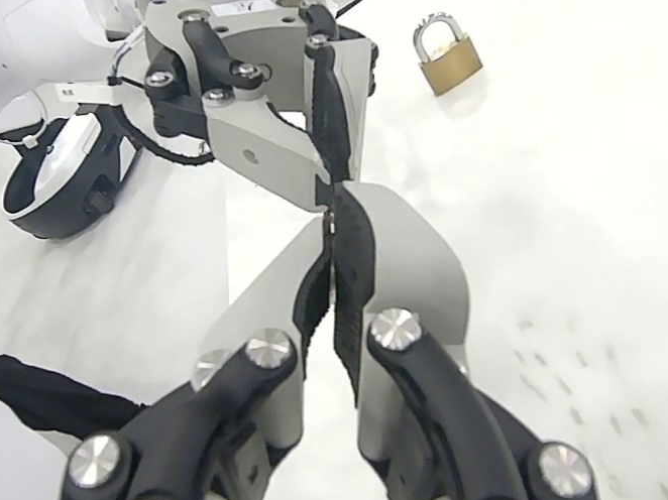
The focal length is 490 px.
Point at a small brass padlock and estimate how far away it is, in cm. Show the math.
Pixel: (456, 64)
Edge pixels: (421, 64), (468, 37)
Size in the image = √((468 − 421)² + (64 − 37)²) = 54 px
Actual size ≈ 4.0 cm
Distance = focal length × actual size ÷ size in the image = 490 × 4.0 ÷ 54 = 36.3 cm
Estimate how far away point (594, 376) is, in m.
0.21
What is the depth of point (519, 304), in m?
0.26
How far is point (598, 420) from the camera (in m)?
0.20
